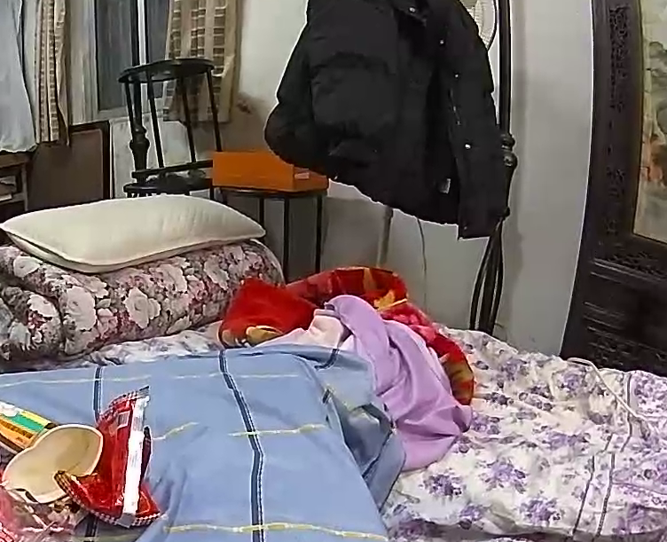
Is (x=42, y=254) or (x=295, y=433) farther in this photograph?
(x=42, y=254)

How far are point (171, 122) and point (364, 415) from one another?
1924mm

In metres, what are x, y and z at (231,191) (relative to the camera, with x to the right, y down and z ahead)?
(-0.326, -0.273, 1.800)

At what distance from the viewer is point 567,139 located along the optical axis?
4.941 feet

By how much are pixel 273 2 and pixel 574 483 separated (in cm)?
195.4

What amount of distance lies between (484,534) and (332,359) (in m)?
0.326

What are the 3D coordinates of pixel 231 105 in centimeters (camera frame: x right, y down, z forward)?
(-37.7, -69.0, 214.1)

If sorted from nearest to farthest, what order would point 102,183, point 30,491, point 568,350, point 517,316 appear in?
point 30,491
point 568,350
point 517,316
point 102,183

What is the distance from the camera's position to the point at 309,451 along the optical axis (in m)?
0.499

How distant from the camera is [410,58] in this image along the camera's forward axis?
3.801 ft

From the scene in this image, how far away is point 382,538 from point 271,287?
1.035 m

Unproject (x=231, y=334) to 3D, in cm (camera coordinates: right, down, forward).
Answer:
(-22.4, 14.0, 118.7)

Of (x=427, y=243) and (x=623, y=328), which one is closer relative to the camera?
(x=623, y=328)

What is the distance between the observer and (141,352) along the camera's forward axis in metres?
1.097

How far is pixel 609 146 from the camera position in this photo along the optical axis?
4.120 ft

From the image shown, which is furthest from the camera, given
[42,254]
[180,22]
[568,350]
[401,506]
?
[180,22]

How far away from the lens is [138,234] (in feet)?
4.392

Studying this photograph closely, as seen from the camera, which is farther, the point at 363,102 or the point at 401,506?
the point at 363,102

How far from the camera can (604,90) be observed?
124.0cm

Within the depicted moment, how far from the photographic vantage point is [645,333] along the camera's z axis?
48.43 inches

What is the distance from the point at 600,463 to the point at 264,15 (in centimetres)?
194.3

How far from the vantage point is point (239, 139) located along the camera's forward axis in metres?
2.195

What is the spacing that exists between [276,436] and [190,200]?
1187 millimetres
